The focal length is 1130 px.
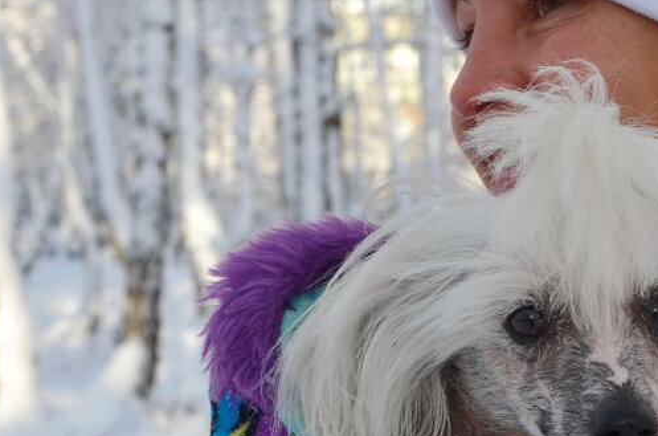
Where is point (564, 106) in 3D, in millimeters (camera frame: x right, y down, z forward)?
(251, -119, 1181)

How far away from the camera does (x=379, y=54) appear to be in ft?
47.1

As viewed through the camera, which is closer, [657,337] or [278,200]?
[657,337]

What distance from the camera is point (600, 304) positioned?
1201 mm

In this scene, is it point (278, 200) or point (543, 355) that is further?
point (278, 200)

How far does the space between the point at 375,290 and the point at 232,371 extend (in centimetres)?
21

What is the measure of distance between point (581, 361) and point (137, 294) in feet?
36.0

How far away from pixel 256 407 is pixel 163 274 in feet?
35.8

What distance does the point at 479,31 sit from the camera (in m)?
1.58

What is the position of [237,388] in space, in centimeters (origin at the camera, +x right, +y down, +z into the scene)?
(-11, 20, 136)

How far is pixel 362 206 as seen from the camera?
1.44 m

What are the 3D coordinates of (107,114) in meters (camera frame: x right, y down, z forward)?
(-2.57, -1.21, 13.68)

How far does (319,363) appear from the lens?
50.2 inches

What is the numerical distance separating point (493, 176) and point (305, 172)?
11.8m

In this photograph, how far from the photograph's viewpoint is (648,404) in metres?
1.15

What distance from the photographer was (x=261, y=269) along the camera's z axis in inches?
55.2

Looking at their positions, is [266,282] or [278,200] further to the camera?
[278,200]

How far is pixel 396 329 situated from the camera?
1.28 m

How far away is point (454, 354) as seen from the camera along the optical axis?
131cm

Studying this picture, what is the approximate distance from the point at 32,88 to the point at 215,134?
6115 mm

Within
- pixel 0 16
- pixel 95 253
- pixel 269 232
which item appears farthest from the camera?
pixel 95 253

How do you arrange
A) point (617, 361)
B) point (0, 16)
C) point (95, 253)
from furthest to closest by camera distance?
point (95, 253) > point (0, 16) > point (617, 361)

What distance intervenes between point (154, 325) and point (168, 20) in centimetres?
311
